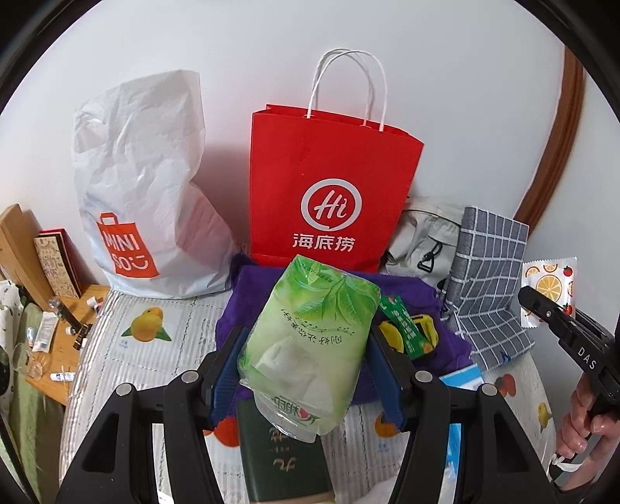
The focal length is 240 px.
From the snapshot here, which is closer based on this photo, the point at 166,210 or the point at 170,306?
the point at 166,210

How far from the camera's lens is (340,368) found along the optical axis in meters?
0.094

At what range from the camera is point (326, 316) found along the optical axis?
0.348ft

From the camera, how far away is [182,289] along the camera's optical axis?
31.9 centimetres

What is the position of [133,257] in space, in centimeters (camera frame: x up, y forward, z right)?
(1.5, 24.5, -22.0)

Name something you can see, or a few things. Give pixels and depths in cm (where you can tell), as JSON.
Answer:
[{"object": "dark green booklet", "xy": [282, 465], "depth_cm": 16.2}, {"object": "red paper bag", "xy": [329, 185], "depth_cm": 30.1}, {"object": "green tissue pack", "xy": [310, 340], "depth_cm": 9.8}, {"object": "bedspread", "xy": [155, 368], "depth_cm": 25.7}, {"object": "white plastic bag", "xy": [143, 185], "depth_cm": 19.7}, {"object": "thin fruit-print sachet", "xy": [548, 287]}]

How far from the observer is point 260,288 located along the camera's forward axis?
368mm

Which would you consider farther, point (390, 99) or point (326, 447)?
point (390, 99)

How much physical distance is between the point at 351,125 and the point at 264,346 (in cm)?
26.6

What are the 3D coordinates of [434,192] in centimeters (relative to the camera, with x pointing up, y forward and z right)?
(16.6, 43.9, 27.6)

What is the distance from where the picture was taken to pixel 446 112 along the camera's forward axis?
1.029 ft

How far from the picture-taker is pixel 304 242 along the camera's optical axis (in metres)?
0.366

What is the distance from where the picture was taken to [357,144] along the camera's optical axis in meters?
0.264

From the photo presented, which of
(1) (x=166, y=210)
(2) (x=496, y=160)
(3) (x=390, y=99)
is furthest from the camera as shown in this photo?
(2) (x=496, y=160)

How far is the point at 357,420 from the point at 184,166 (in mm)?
363

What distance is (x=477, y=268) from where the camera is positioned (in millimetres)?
344

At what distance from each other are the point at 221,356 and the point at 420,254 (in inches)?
16.25

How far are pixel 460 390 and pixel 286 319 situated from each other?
0.080 meters
